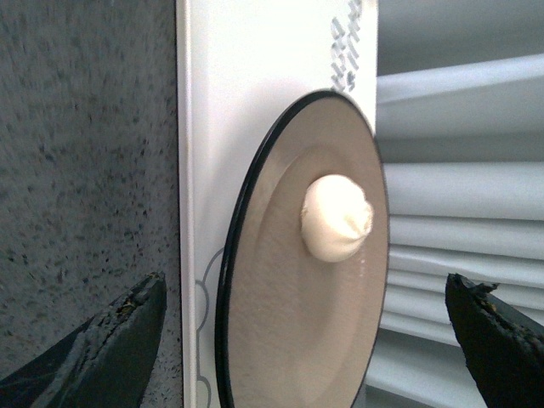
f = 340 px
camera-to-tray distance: 0.21 metres
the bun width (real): 0.05 metres
